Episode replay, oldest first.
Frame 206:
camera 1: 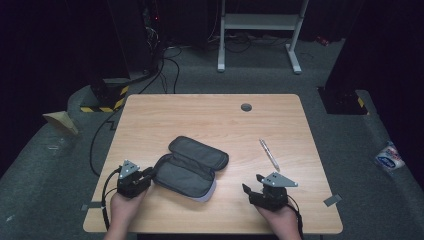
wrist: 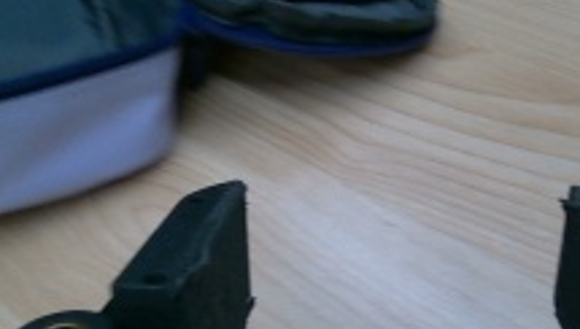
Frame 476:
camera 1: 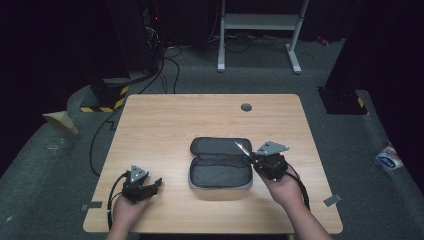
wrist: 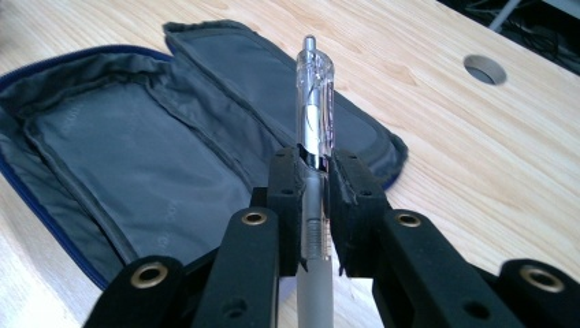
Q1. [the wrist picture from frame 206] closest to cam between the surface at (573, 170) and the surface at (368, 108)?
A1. the surface at (573, 170)

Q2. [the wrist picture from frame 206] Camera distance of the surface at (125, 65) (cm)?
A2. 19.0 centimetres

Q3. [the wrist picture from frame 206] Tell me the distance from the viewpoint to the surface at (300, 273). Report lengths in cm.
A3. 16.8 centimetres

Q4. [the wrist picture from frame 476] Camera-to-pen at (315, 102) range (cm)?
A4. 10.5 centimetres

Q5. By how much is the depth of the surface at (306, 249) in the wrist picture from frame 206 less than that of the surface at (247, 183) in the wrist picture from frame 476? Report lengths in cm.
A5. 3.5 centimetres

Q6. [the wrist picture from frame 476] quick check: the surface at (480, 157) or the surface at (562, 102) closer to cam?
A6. the surface at (480, 157)

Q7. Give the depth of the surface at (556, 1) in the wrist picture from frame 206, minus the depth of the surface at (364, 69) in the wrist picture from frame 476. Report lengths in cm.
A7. -6.9 centimetres

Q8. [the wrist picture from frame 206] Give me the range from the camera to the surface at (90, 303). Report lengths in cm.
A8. 17.2 centimetres

